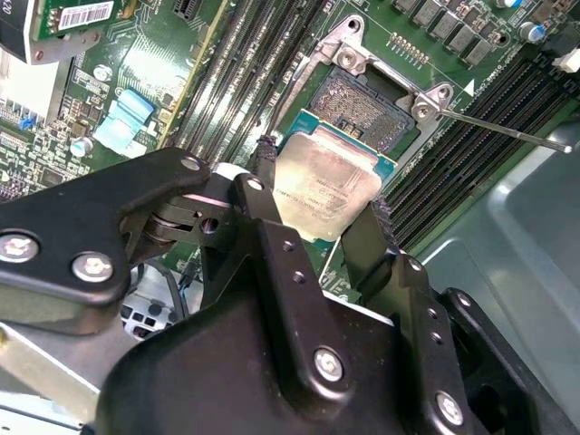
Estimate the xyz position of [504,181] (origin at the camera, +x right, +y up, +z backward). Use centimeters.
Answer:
(12.3, 1.9, -20.3)

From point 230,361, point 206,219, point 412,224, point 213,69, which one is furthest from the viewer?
point 412,224

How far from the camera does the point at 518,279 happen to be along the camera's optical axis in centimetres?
16.9

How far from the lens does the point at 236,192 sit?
10.6 centimetres

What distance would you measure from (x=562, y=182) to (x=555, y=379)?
9.3 cm

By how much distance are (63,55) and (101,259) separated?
0.105 metres

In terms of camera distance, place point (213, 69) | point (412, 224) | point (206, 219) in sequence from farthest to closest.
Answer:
point (412, 224), point (213, 69), point (206, 219)

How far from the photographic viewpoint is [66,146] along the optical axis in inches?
7.90

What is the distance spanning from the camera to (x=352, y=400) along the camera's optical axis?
0.066m

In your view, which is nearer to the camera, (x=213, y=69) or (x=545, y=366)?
(x=545, y=366)

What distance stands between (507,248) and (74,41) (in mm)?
213

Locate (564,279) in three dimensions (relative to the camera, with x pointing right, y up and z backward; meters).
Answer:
(0.117, -0.027, -0.151)

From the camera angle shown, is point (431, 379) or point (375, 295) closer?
point (431, 379)

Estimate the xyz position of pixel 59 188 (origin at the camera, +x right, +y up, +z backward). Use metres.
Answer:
(-0.046, 0.005, -0.072)

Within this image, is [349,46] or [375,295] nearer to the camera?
[375,295]

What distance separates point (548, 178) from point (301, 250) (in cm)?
16.4

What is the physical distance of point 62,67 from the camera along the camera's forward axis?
17.0cm

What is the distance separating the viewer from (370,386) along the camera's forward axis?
0.232ft

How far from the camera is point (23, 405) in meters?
0.208

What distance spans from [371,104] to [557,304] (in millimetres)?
121

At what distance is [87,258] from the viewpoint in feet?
0.202

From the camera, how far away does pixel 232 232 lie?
0.108 m

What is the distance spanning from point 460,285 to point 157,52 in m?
0.198
